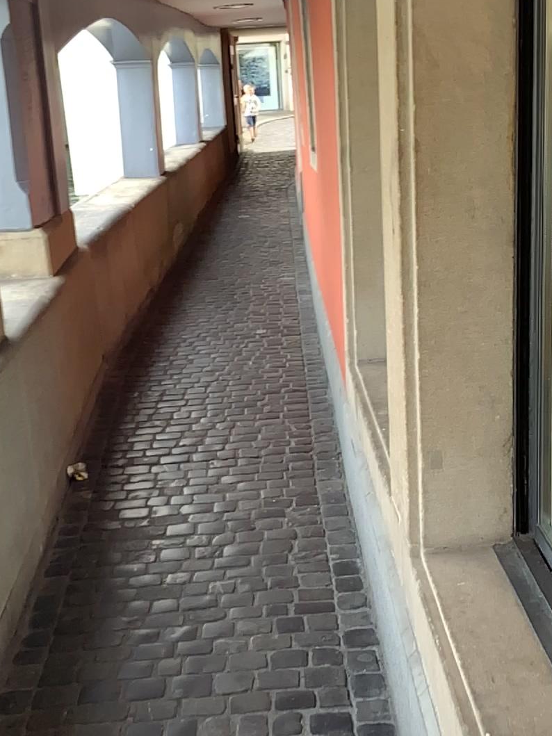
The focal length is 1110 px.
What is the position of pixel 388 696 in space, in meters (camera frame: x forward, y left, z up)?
(2.43, -0.25, -0.73)

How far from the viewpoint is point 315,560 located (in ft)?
11.2

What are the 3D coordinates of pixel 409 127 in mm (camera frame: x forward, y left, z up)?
(2027, -241, 434)

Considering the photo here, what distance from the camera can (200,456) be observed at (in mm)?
4347

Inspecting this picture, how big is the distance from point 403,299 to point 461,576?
0.54m

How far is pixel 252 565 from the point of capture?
3.40 m

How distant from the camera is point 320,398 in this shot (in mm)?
4946

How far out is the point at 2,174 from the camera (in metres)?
4.64

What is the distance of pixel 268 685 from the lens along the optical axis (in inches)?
107

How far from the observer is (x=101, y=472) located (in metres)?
4.32

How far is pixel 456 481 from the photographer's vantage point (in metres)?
2.19

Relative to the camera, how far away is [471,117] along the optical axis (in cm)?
201

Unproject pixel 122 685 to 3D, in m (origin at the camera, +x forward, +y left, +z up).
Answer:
(2.78, 0.39, -0.80)
